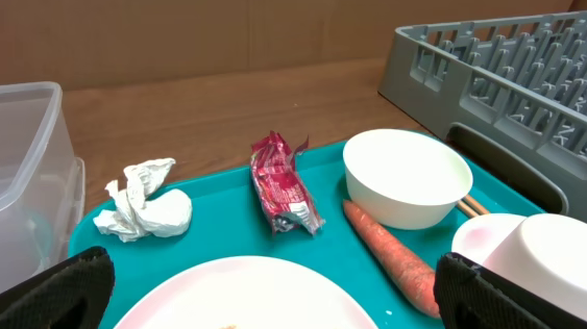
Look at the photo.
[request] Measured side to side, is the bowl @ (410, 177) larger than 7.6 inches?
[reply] No.
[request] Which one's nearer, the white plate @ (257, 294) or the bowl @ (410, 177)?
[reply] Pretty sure it's the white plate.
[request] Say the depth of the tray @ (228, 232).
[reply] Somewhere near 12.3 inches.
